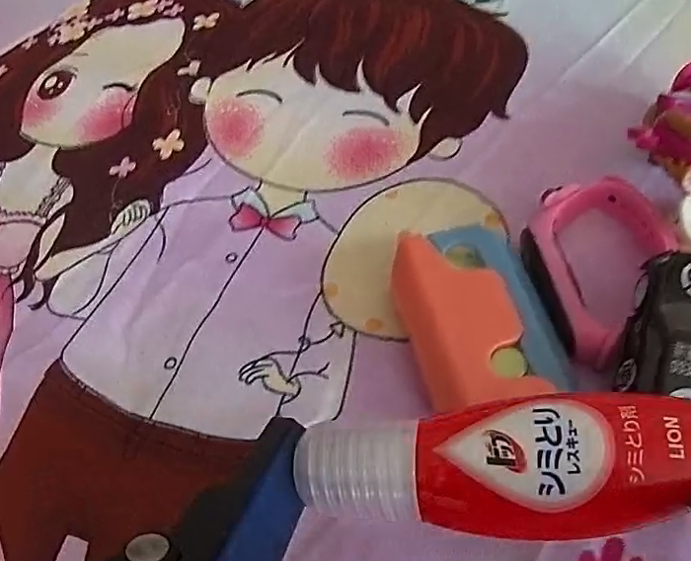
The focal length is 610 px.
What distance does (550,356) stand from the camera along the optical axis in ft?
0.54

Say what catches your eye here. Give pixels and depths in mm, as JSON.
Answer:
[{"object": "red stain-remover bottle", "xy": [516, 463], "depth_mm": 95}, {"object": "sheet", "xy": [100, 281], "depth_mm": 212}]

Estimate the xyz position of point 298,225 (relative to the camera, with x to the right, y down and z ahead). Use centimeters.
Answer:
(-1.7, -1.9, 21.9)

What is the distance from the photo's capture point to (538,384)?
159 mm

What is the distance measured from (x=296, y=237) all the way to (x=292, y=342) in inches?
1.62

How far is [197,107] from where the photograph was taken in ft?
0.82

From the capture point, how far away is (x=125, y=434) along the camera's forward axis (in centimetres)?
18.1

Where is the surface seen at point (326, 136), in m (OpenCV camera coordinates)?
(-0.009, -0.056, 0.235)

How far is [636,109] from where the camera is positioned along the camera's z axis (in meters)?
0.23

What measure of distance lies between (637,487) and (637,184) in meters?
0.15

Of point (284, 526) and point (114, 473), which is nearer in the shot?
point (284, 526)

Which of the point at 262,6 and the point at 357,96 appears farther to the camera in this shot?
the point at 262,6

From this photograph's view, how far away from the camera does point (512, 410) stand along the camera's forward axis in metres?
0.10

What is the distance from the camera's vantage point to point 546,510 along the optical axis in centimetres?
9.3

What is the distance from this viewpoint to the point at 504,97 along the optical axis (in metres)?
0.24

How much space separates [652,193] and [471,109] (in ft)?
0.26

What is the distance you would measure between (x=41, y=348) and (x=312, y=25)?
7.26 inches

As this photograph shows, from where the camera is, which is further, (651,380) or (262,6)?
(262,6)
